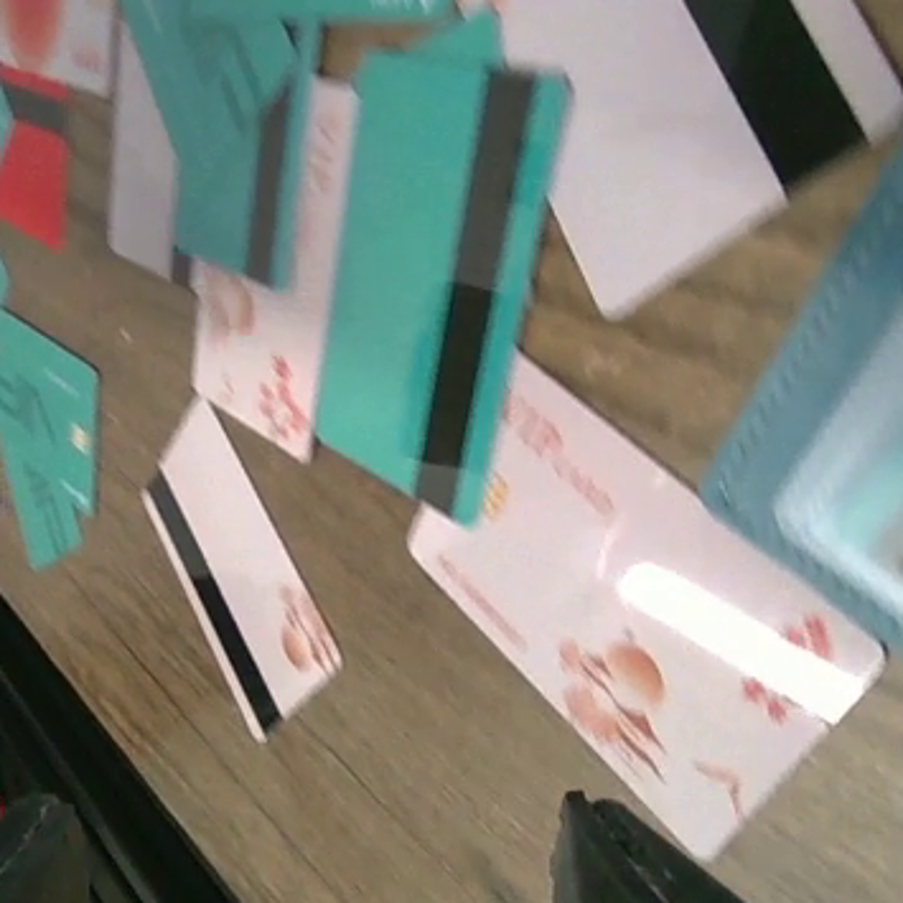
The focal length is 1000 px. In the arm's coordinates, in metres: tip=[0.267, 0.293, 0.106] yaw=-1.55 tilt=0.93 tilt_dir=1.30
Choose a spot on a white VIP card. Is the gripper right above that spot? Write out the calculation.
White VIP card: pixel (680, 649)
Where the gripper would land: (805, 648)
Error right in the picture: about -0.021 m
Error up in the picture: about -0.007 m
Picture right, in the arm's axes = (cos(yaw), sin(yaw)) = (cos(-1.55), sin(-1.55)) = (0.021, -1.000)
Picture up, in the arm's axes = (-sin(yaw), cos(yaw)) = (1.000, 0.021)
Move = error right * picture right + error up * picture up = -0.021 * (0.021, -1.000) + (-0.007) * (1.000, 0.021) = (-0.007, 0.021) m
Goal = tip + move = (0.267, 0.293) + (-0.007, 0.021) = (0.260, 0.314) m
Length of the move = sqrt((-0.007)^2 + 0.021^2) = 0.022 m
Lined up (within 0.02 m)? 0.022 >= 0.02, so no
